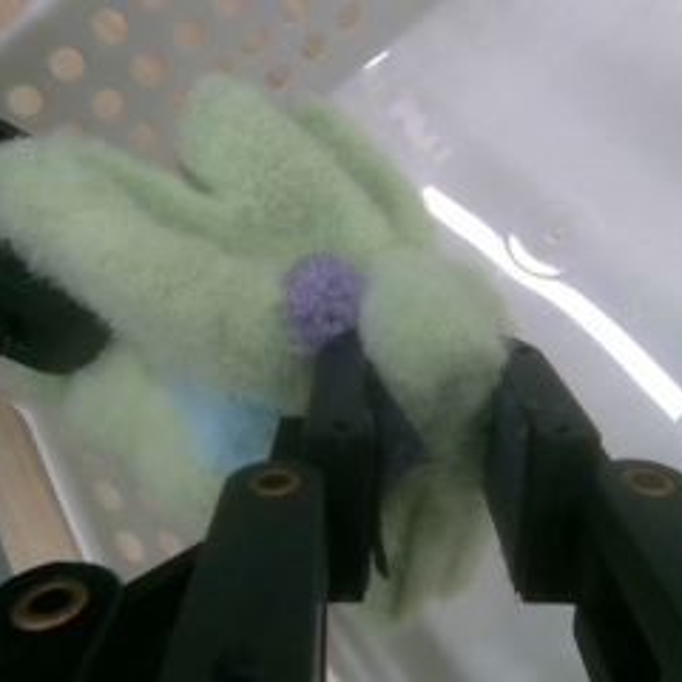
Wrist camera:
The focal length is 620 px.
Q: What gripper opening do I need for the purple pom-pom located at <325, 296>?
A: 1.3 cm
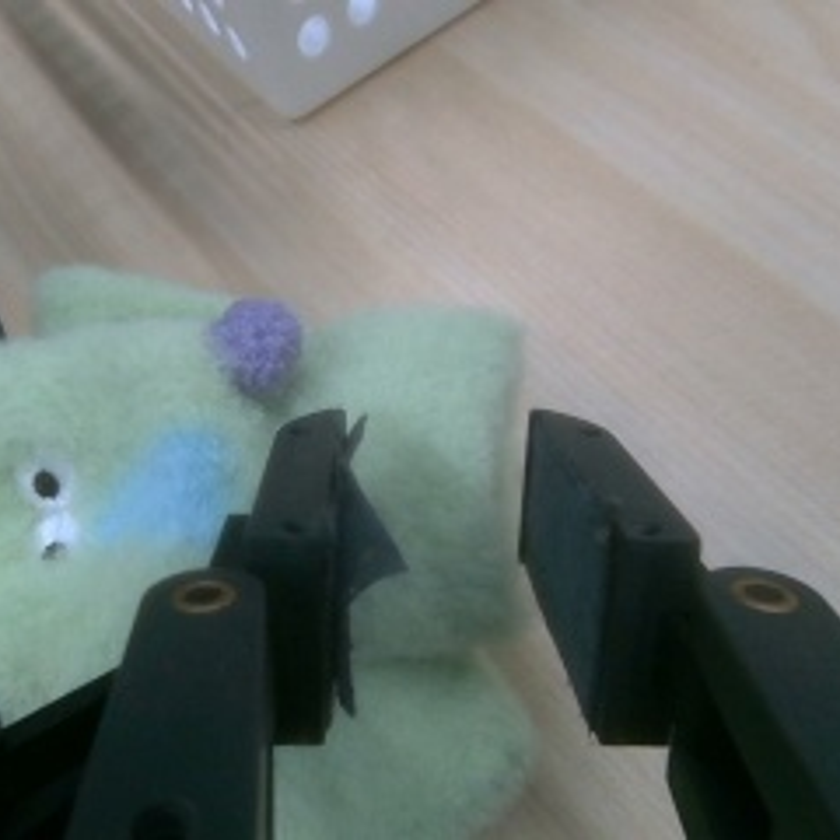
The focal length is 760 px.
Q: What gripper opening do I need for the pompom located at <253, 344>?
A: 1.1 cm
